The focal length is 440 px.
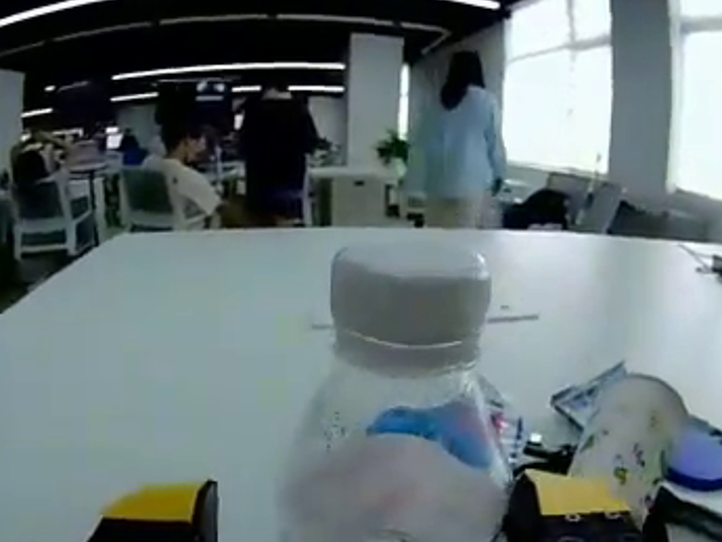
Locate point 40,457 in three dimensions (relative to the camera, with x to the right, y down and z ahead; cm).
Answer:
(-22.8, 12.9, 23.4)

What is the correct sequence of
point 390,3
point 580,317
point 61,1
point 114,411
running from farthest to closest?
point 390,3
point 61,1
point 580,317
point 114,411

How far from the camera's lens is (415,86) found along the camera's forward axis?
6.020m

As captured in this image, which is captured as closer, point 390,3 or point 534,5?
point 534,5

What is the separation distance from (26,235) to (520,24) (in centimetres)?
471.7

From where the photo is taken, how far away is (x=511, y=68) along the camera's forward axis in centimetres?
412.9

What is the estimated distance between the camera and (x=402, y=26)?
504.5 centimetres

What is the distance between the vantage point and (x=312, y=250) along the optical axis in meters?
0.847

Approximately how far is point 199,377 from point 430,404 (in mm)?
334

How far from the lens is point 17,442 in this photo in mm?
242

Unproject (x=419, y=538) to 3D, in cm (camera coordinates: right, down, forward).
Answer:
(1.2, 5.5, 8.0)

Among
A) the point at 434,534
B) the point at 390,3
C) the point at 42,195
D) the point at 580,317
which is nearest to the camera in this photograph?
the point at 434,534

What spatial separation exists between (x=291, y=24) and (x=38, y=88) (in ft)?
11.159

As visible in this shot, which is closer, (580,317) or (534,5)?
(580,317)

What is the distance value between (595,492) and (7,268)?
11.365ft

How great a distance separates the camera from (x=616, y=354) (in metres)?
0.435

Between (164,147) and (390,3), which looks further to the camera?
(390,3)

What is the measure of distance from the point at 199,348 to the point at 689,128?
298.7cm

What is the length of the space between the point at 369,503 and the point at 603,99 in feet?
12.064

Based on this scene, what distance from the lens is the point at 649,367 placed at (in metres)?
0.403

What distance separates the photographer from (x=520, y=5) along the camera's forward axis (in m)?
3.767

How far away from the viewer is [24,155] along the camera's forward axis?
200.7 centimetres

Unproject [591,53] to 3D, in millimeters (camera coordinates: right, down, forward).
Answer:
(1872, -1794, 2960)
